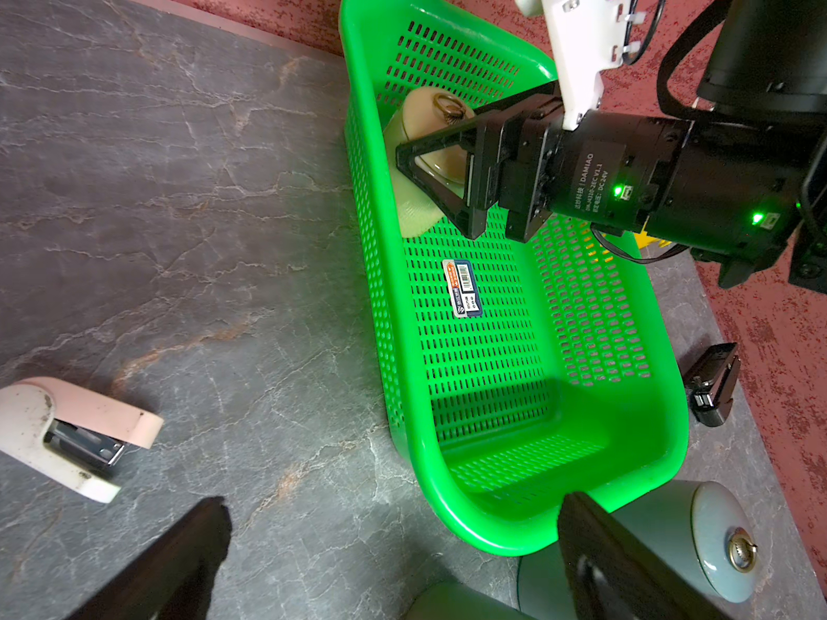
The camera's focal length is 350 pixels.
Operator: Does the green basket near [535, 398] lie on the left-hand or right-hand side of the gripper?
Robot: right
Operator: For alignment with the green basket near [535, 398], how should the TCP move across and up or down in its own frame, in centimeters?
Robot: right: 13.9; down: 13.9
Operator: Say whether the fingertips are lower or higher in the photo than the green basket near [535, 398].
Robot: lower
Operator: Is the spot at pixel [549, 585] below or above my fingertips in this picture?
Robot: below
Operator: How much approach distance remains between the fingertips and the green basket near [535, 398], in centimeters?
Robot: 21.0
